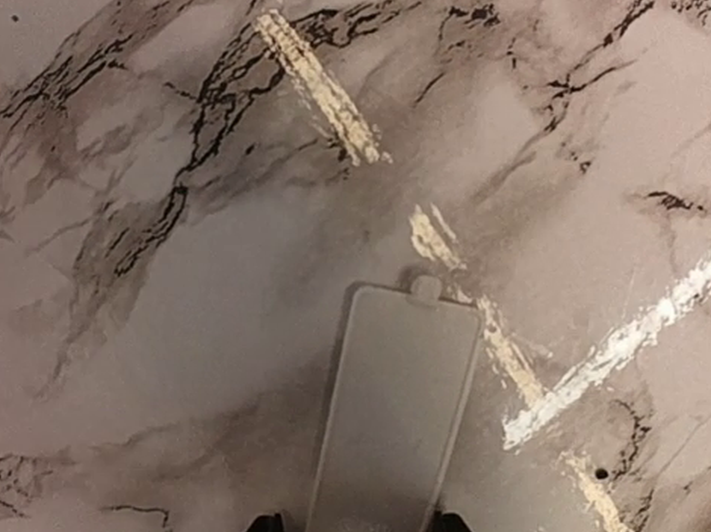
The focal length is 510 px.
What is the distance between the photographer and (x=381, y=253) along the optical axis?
0.288ft

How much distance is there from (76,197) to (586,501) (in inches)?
4.73

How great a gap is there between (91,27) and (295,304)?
0.223ft

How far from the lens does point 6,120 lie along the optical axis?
0.086 metres

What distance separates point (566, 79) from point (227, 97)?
0.061 metres

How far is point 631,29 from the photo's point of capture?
0.270ft

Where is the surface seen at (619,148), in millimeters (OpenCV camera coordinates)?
(49, -22, 85)

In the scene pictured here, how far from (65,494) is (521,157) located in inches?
4.66

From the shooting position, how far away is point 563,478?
3.62 inches

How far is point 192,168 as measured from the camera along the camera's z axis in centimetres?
8.7

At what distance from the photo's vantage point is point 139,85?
85mm

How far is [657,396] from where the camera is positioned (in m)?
0.090

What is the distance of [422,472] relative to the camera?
0.092m

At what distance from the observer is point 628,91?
84 mm

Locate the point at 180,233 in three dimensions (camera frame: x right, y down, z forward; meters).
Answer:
(-0.031, -0.006, 0.088)

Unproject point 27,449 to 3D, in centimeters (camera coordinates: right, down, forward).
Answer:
(-7.4, 4.1, 9.4)

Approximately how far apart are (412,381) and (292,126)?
5.0 cm
